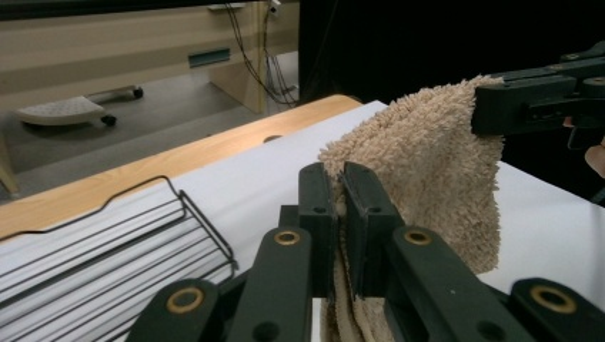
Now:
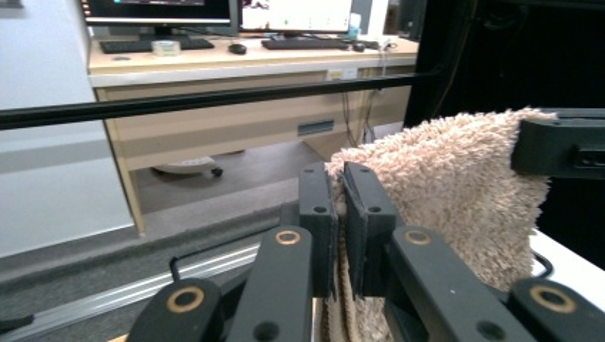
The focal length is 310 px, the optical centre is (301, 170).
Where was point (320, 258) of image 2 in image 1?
on the gripper
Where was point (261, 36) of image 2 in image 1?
out of view
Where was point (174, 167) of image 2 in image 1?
[50, 118]
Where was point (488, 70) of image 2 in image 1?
out of view
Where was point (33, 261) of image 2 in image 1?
out of view
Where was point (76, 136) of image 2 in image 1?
out of view
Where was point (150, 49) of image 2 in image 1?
out of view
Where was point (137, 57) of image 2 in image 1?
out of view
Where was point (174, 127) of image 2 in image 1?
[23, 60]
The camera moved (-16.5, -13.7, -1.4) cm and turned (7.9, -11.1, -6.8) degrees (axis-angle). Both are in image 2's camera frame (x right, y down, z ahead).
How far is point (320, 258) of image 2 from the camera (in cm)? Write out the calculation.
In image 1: it moves with the camera, so can't triangulate
Depth by eye ≈ 8.1 cm
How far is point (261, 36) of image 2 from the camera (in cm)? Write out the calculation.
In image 1: out of view, so can't triangulate
Depth by eye ≈ 164.2 cm
